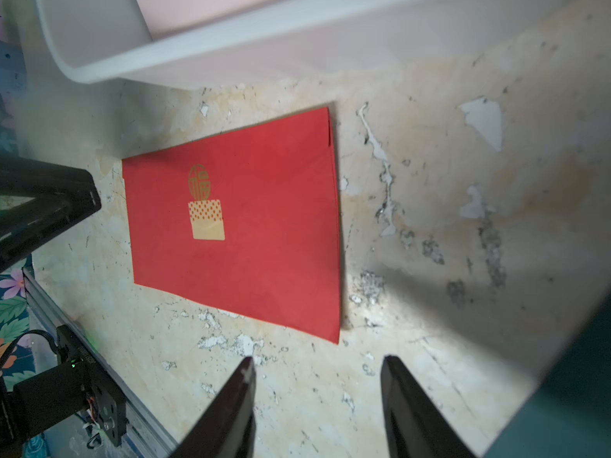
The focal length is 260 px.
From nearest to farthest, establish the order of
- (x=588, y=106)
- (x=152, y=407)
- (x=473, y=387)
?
(x=588, y=106) < (x=473, y=387) < (x=152, y=407)

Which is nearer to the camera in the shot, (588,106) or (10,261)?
(588,106)

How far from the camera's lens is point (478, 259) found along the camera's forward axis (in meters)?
0.102

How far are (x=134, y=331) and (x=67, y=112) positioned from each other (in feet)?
0.811

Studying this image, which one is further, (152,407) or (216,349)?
(152,407)

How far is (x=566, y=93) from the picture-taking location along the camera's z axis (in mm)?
81

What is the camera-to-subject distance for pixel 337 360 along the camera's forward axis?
0.475 feet

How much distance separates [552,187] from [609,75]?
0.108ft

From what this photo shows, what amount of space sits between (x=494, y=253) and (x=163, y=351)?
0.278m

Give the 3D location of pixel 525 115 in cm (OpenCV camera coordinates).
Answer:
(7.6, -3.6, 8.7)

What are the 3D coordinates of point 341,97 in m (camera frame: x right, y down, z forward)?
(0.017, -0.058, 0.122)

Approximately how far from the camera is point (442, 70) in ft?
0.323

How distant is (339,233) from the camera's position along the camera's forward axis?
0.438ft

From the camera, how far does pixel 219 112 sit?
0.552 ft

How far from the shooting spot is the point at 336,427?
6.01 inches

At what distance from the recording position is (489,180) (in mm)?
96

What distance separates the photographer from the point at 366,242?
0.126m

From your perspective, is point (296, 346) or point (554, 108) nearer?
point (554, 108)

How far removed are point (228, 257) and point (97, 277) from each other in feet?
0.805

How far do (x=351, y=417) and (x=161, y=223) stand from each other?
195 millimetres

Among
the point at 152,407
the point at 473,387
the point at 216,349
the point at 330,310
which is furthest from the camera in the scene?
the point at 152,407

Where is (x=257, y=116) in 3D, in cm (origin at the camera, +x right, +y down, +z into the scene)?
(-2.7, -6.1, 15.2)

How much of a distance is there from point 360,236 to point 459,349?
60 millimetres
